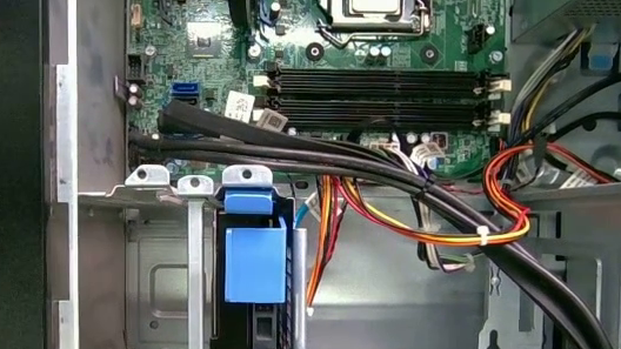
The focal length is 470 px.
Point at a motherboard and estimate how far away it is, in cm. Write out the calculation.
Pixel: (327, 46)
Endpoints: (127, 65), (503, 65)
Apparent size = 503 - 127 = 376 px
Physical size ≈ 24.2 cm
Depth = focal length * physical size / apparent size = 470 * 24.2 / 376 = 30.2 cm
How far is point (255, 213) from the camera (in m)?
0.159
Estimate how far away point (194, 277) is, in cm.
16.5
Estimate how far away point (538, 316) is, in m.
0.261
